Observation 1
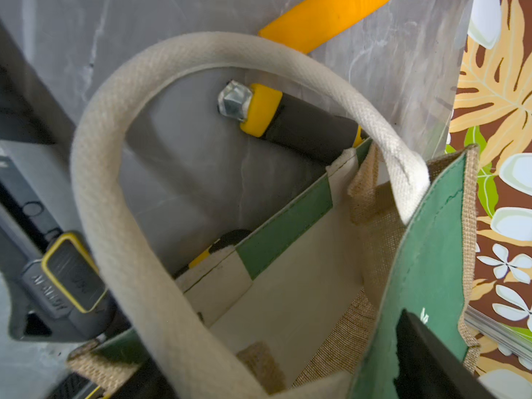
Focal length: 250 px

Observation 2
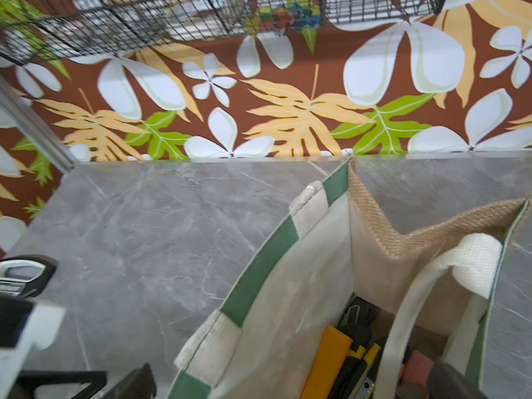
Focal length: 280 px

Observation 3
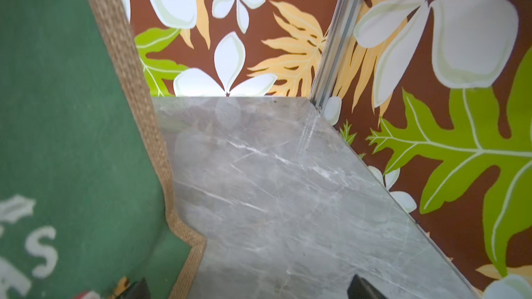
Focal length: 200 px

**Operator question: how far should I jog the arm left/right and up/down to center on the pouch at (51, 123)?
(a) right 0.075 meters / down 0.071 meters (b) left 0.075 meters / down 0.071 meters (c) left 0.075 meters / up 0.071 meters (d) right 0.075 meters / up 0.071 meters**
(c) left 0.075 meters / up 0.071 meters

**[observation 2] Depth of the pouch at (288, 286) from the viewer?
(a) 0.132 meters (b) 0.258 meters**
(b) 0.258 meters

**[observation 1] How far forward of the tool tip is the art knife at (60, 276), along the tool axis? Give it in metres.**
0.008 meters

